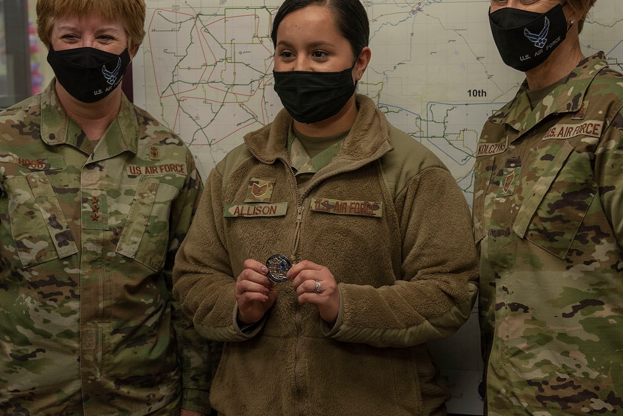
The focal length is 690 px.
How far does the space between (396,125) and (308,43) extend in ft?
1.89

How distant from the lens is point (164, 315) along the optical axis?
1.87m

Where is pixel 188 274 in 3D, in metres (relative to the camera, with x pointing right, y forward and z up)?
(-0.30, 1.68, -0.16)

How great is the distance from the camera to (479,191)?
1651mm

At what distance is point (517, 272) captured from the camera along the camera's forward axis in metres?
1.52

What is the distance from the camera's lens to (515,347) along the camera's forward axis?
5.01 ft

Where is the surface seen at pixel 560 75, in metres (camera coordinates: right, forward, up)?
(0.57, 1.58, 0.30)

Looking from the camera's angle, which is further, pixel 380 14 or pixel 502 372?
pixel 380 14

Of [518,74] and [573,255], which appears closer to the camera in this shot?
[573,255]

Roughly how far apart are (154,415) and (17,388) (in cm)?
35

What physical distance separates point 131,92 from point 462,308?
1.26 meters

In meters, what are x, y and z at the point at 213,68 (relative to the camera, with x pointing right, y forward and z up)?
(-0.30, 2.15, 0.43)

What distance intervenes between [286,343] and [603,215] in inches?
29.2

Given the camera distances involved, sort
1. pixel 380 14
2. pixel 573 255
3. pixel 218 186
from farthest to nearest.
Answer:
1. pixel 380 14
2. pixel 218 186
3. pixel 573 255

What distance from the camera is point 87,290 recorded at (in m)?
1.74

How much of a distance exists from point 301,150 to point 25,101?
0.79 metres

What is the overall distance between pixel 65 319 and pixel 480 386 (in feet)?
3.83

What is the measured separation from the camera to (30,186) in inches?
67.8

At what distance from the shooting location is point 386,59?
2068mm

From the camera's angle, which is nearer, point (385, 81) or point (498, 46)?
point (498, 46)

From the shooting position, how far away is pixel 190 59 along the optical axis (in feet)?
7.10

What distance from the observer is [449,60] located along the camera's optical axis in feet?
6.68

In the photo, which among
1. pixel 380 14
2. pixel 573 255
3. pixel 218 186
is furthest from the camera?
pixel 380 14
